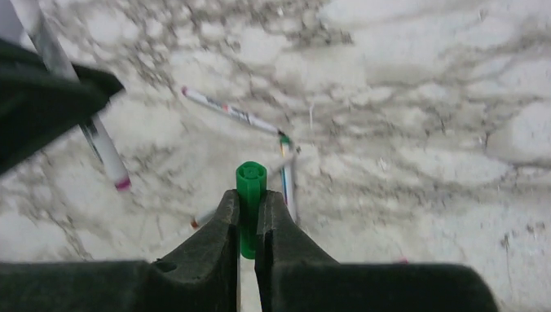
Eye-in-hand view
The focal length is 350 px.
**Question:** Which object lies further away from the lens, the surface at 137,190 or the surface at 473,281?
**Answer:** surface at 137,190

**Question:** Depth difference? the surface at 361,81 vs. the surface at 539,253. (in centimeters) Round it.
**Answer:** 8

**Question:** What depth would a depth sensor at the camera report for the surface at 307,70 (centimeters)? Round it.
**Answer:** 34

